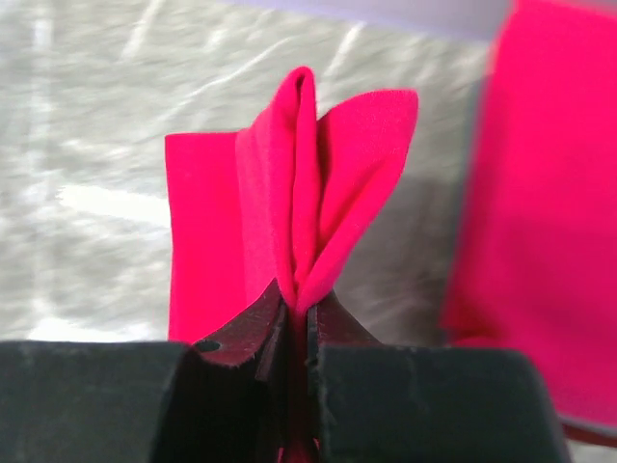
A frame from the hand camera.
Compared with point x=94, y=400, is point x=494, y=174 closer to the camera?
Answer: No
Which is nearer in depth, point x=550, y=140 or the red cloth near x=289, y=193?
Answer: The red cloth near x=289, y=193
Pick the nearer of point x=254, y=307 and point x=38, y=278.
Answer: Point x=254, y=307
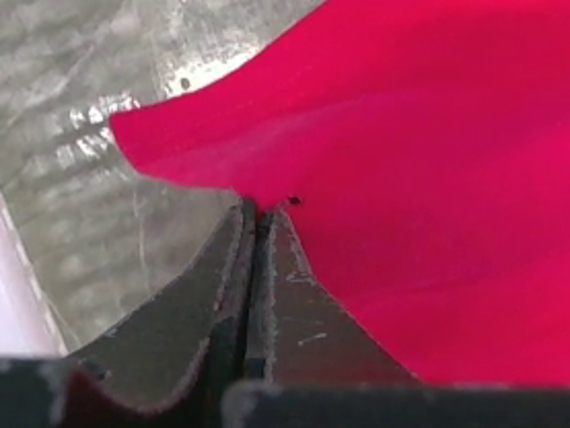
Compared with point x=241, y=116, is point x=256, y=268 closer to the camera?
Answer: Yes
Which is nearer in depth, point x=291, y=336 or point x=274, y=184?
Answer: Point x=291, y=336
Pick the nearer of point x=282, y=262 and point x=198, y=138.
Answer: Point x=282, y=262
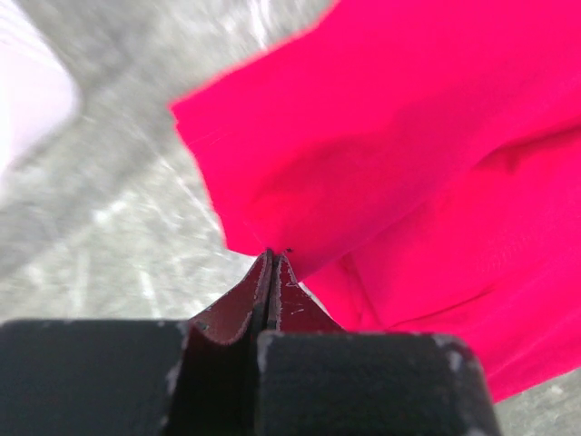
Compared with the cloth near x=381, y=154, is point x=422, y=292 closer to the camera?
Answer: No
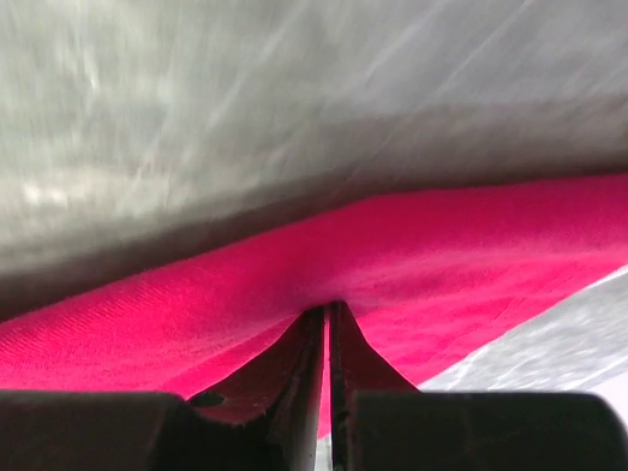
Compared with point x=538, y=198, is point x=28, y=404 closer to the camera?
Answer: Yes
